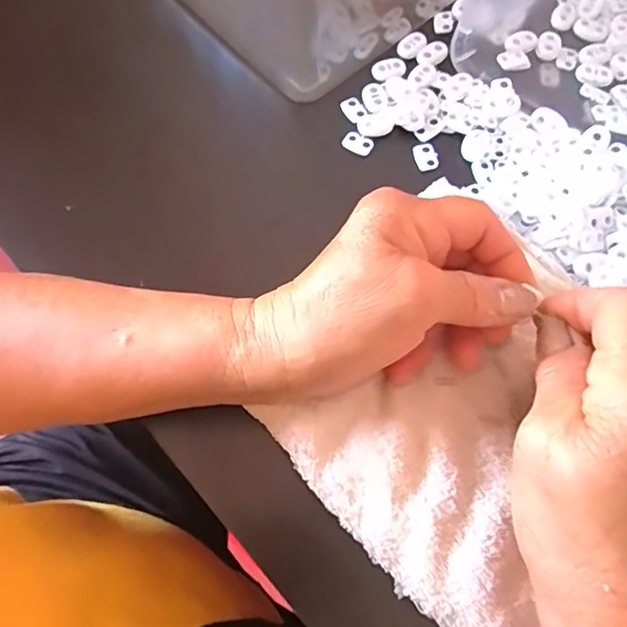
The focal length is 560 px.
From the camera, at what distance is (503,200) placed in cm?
32.8

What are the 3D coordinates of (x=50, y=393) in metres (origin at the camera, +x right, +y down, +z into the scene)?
(-0.117, 0.036, 0.244)

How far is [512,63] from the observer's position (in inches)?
13.98

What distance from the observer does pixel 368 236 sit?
22.2 centimetres

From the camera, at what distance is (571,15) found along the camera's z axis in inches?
14.71

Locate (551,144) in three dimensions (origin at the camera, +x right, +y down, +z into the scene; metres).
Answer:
(0.143, -0.102, 0.338)

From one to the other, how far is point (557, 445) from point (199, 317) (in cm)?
14.4

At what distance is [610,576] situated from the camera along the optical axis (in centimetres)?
18.2

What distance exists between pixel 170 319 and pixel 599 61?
1.050 feet

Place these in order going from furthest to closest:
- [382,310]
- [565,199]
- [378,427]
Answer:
1. [565,199]
2. [378,427]
3. [382,310]

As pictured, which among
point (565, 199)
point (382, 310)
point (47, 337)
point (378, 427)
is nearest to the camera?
point (382, 310)

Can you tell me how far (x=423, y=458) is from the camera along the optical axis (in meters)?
0.263

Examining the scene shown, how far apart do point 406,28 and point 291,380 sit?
27.3 cm

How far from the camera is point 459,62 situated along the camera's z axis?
0.359 metres

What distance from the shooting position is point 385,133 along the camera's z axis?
0.350 m

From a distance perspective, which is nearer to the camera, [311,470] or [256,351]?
[256,351]

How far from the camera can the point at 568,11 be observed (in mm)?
375

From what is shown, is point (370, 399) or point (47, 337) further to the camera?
point (370, 399)

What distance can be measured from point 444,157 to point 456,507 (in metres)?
0.206

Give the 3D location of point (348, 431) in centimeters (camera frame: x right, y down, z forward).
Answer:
(1.6, 5.6, 26.7)

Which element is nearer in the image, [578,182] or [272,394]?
[272,394]

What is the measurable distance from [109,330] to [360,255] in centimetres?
11.3

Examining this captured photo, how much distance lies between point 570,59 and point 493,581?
1.038 ft
